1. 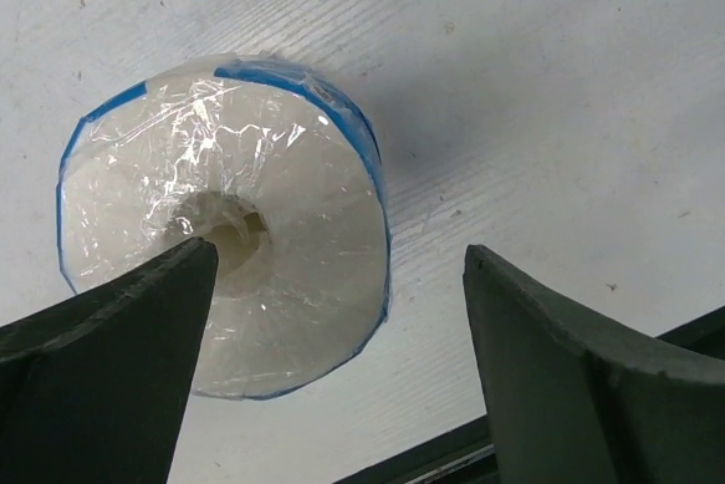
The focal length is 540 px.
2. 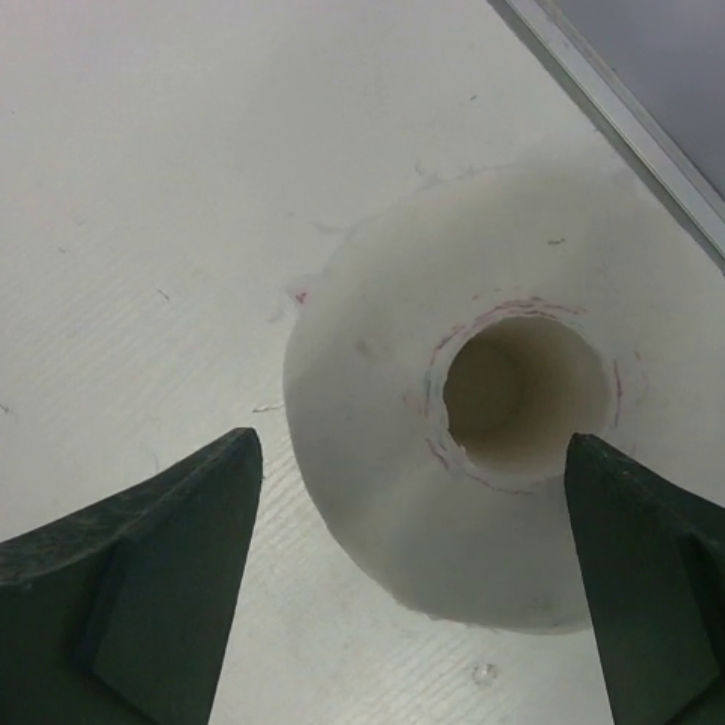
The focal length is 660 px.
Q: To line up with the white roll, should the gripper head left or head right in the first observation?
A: left
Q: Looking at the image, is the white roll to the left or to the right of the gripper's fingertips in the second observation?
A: right
